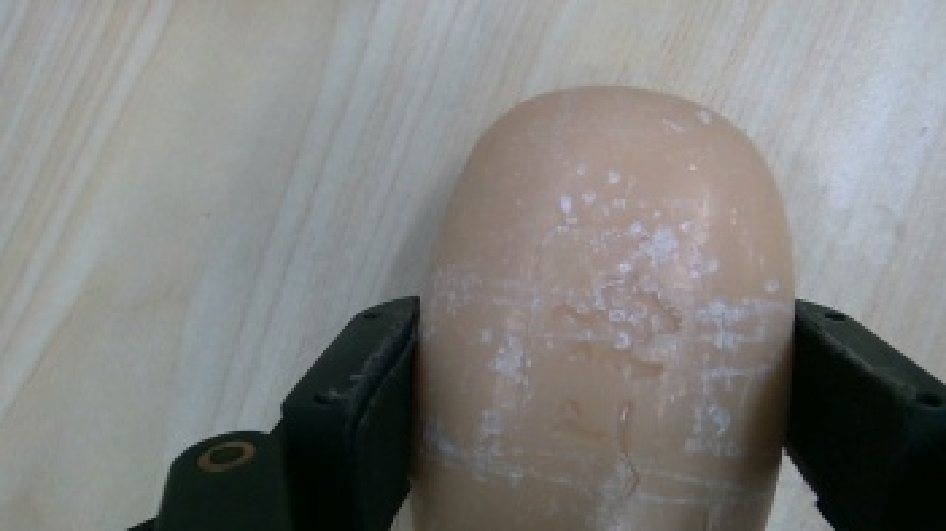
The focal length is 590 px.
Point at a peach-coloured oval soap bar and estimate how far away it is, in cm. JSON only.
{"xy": [610, 300], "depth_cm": 7.5}
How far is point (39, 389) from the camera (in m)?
0.120
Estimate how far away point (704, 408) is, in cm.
7.5
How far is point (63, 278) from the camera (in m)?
0.120
